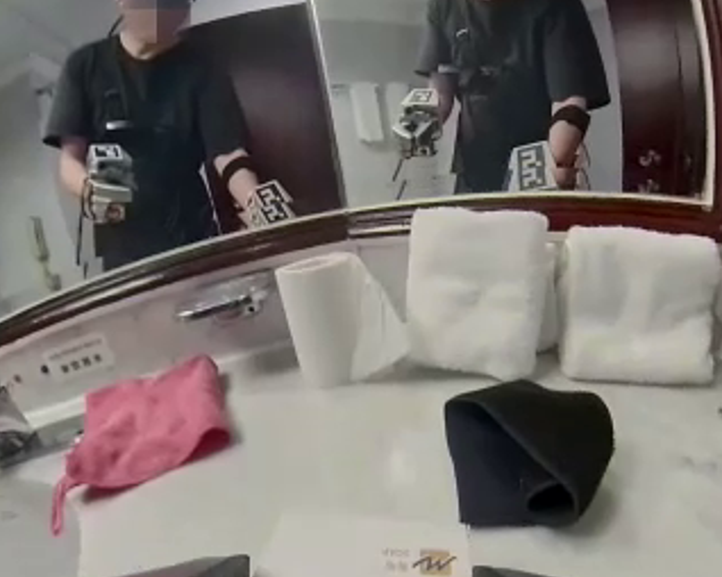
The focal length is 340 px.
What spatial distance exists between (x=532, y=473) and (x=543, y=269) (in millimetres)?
173

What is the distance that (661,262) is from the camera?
0.222m

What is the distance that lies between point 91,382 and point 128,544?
0.975 feet

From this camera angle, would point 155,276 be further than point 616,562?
Yes

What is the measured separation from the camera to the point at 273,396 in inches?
11.27

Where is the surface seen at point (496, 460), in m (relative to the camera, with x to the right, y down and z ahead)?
(0.070, 0.083, 0.150)

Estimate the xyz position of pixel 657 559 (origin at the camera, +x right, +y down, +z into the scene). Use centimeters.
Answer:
(13.3, 10.7, 8.9)

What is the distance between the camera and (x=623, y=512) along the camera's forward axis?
0.387 ft

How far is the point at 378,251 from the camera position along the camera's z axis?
1.240 feet

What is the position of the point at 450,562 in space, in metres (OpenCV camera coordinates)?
(0.028, 0.080, 0.078)

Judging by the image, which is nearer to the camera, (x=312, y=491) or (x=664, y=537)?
(x=664, y=537)

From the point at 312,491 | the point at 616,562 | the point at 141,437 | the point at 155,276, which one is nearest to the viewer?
the point at 616,562

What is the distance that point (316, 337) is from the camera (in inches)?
11.03

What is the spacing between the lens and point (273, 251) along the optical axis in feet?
1.244

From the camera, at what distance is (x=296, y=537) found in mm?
88

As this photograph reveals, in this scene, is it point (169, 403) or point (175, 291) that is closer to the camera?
point (169, 403)

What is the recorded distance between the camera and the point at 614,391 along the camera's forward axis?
0.214m

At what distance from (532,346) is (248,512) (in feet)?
0.763

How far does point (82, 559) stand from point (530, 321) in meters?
0.351

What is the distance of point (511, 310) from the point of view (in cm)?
25.4

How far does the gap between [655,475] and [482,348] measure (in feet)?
0.487

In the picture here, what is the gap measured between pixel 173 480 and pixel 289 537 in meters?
0.160

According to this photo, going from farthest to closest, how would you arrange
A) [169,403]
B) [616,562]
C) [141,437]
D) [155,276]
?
[155,276] > [169,403] > [141,437] > [616,562]
